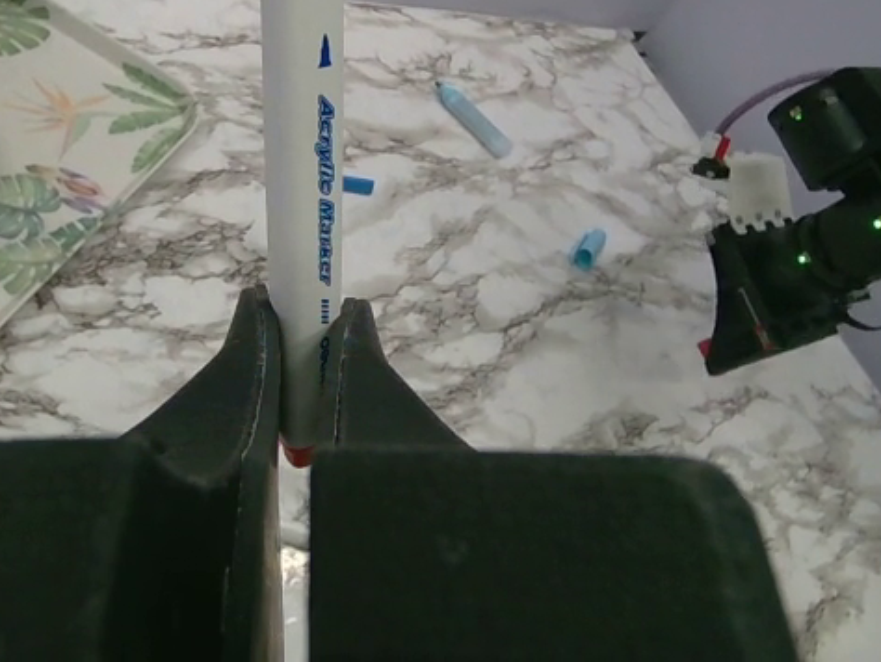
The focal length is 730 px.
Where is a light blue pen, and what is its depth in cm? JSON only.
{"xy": [452, 99], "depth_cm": 73.0}
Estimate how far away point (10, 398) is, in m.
0.424
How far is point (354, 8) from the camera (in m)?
0.781
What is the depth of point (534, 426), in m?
0.542
